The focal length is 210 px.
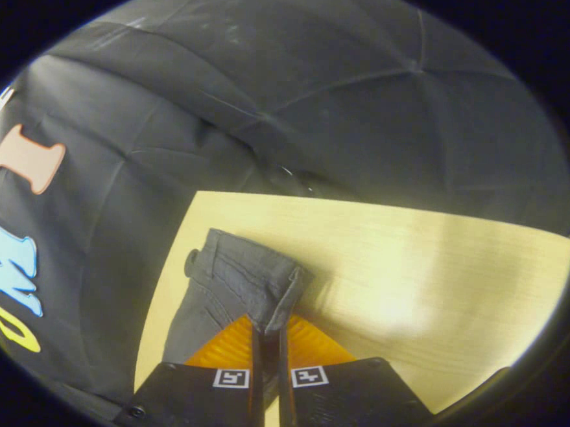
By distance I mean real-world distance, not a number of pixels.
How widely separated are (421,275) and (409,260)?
1.4 centimetres

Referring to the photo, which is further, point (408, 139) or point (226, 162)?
point (226, 162)

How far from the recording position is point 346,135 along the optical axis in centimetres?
36.9

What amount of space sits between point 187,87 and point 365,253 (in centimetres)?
46.5

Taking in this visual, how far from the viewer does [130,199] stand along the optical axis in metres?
0.419

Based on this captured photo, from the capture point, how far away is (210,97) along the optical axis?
1.163 ft

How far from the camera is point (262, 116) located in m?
0.383

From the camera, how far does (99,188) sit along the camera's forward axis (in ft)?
1.171

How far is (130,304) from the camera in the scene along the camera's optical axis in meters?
0.400

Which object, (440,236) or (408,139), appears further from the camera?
(408,139)

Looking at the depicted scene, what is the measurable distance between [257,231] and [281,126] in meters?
0.288

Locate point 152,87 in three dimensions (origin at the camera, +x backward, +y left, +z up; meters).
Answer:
(-0.325, 0.298, 0.348)

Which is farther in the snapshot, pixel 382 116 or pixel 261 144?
pixel 261 144

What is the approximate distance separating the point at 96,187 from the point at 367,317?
0.589 meters

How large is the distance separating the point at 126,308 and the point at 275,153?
632 mm

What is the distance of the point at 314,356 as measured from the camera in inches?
3.00

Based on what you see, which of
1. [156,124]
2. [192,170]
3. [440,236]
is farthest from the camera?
[192,170]

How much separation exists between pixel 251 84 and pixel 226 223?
28.5cm

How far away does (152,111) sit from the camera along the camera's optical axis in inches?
14.92

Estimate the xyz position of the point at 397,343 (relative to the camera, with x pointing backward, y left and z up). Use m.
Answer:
(-0.090, -0.072, -0.088)

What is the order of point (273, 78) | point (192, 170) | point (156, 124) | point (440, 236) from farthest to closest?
point (192, 170)
point (156, 124)
point (273, 78)
point (440, 236)

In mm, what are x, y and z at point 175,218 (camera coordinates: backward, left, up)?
(-505, 295, -12)

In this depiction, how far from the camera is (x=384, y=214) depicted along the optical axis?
138mm
